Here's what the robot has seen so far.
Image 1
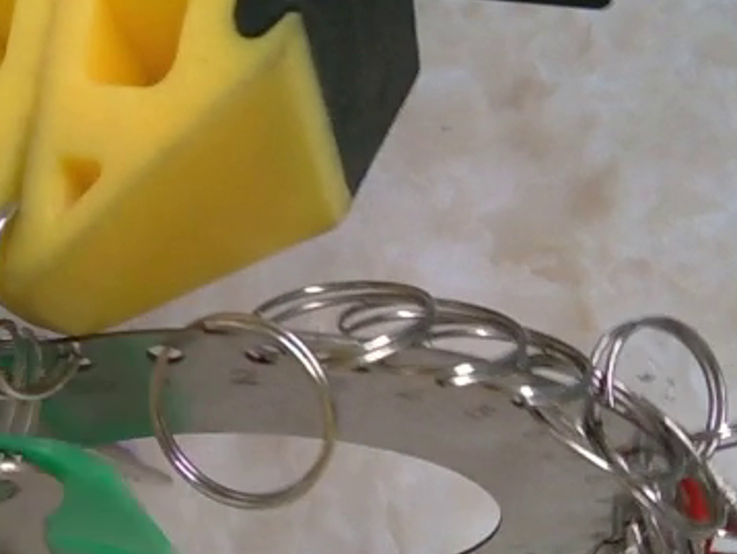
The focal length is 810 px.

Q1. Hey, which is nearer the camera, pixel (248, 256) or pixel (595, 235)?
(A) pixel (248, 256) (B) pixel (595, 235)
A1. A

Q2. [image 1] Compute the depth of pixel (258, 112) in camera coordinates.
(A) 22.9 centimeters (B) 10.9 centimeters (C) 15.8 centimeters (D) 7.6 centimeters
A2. D

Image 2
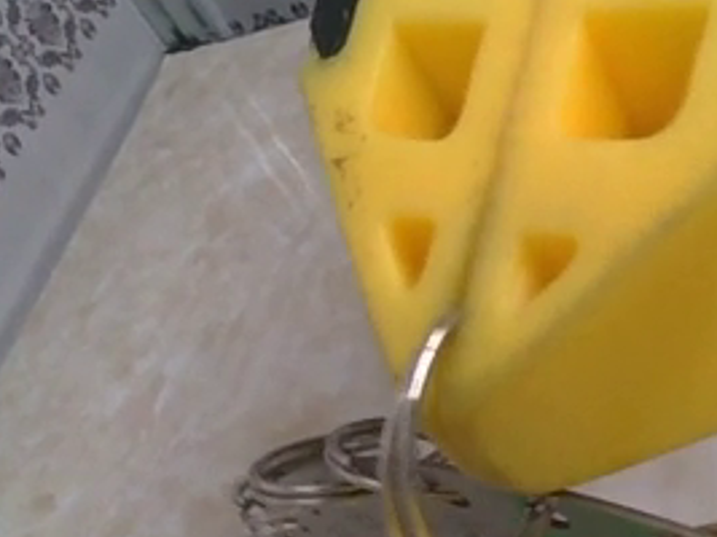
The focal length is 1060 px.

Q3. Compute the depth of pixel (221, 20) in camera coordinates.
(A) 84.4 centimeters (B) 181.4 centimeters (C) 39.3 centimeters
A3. A

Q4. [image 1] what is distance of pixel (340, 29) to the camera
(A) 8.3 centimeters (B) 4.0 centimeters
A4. A

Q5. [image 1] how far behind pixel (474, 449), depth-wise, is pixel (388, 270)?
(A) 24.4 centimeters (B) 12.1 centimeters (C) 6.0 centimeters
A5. A

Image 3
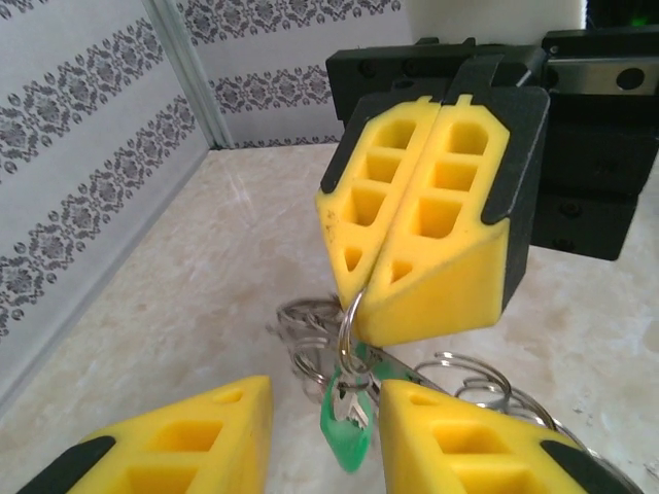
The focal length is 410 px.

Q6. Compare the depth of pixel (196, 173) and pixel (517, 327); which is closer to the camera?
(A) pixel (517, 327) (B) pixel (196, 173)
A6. A

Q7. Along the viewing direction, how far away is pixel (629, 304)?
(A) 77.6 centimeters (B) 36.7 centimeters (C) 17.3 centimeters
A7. B

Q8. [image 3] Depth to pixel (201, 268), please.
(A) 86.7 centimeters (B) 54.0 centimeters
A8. B

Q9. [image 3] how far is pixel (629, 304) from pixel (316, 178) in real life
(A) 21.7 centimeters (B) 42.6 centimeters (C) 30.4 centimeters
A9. B

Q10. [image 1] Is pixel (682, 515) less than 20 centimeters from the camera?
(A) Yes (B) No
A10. A

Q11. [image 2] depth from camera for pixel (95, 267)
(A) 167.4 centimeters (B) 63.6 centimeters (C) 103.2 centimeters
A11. B

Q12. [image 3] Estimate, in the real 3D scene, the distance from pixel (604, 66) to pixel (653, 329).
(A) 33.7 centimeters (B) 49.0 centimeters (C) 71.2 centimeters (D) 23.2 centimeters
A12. A

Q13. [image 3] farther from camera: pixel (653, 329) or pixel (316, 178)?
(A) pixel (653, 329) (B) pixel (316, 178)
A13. B

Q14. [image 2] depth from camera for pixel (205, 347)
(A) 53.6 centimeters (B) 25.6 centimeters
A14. A

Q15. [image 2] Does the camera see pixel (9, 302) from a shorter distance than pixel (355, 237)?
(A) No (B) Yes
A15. A

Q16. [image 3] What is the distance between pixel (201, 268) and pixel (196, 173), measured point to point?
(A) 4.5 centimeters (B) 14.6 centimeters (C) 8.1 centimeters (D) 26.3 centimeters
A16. D

